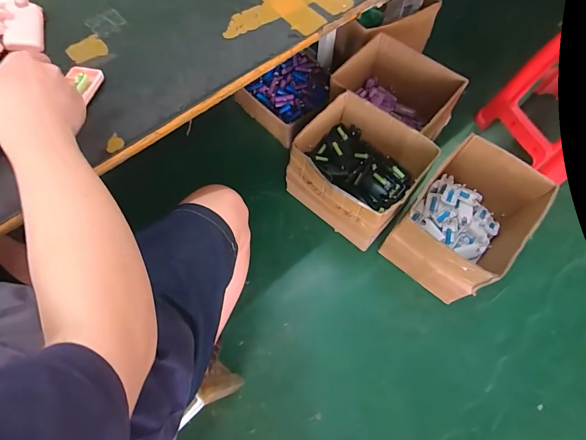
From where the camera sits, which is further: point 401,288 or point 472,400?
point 401,288

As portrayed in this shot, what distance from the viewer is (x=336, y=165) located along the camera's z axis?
42.07 inches

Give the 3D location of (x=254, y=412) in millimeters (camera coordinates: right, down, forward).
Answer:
(-99, 494, 875)

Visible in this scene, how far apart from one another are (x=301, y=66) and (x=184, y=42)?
802 mm

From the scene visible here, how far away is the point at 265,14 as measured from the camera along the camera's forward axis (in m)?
0.503

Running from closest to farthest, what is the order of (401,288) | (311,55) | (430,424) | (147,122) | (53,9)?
(147,122) → (53,9) → (430,424) → (401,288) → (311,55)

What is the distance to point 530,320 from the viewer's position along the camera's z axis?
38.57 inches

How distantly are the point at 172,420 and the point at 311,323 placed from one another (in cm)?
66.0

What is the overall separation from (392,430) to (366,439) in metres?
0.069

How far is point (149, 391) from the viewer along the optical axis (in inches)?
13.46

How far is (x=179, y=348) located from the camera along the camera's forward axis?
0.396 meters

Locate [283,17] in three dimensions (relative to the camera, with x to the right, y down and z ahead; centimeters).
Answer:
(-1.4, -29.7, 50.0)

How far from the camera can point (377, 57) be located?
115.0cm

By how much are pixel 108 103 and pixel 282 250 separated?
2.363 ft

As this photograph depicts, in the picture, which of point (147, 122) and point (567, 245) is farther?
point (567, 245)

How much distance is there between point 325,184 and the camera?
0.906 m

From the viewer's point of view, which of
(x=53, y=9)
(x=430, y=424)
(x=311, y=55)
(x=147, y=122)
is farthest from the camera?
(x=311, y=55)

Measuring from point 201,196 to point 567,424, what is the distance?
1.072 metres

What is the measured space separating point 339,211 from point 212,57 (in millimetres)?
581

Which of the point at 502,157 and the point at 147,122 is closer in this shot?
the point at 147,122

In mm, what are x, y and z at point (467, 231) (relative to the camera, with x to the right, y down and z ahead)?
(531, 36, 1041)

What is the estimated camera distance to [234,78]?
453 mm

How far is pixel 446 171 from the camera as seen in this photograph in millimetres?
1085
